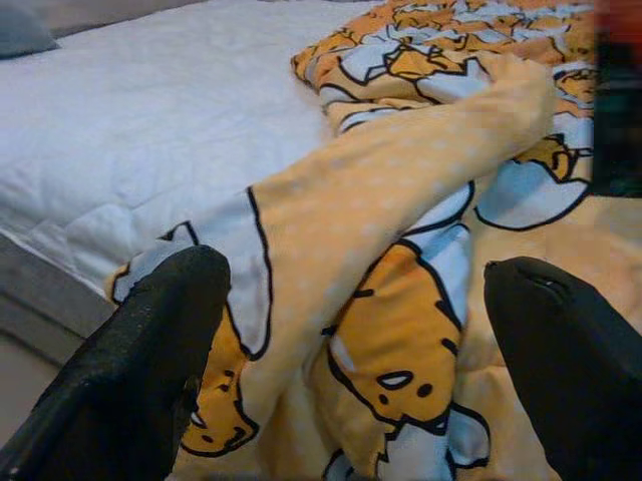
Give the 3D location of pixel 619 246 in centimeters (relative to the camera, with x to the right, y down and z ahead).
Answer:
(23.8, 0.4, 33.1)

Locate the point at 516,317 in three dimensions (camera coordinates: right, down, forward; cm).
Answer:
(4.1, 1.6, 8.8)

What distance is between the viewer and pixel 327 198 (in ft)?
1.188

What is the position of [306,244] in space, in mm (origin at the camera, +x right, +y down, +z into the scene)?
(-16, 3, 345)

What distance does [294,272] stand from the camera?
336 millimetres

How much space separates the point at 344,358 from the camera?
320 mm

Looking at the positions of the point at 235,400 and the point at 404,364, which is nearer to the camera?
the point at 404,364

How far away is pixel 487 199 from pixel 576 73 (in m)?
0.417

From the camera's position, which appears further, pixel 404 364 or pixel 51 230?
pixel 51 230

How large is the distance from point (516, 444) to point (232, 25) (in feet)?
3.891

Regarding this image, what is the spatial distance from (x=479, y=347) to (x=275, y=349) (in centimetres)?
15.2

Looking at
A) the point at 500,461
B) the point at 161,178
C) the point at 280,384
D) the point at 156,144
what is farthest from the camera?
the point at 156,144

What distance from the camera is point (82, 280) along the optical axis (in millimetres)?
501

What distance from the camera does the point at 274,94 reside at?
2.204 ft

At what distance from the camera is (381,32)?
0.911 metres

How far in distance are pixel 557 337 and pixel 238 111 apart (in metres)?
0.620

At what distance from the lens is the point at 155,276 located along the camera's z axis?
83 millimetres

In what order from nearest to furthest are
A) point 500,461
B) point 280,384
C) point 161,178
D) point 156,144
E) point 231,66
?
1. point 500,461
2. point 280,384
3. point 161,178
4. point 156,144
5. point 231,66

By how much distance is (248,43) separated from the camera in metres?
0.951

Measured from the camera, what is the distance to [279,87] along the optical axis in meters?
0.700

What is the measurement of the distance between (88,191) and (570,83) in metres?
0.692

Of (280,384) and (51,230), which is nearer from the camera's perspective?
(280,384)

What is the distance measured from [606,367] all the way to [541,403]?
0.065 feet
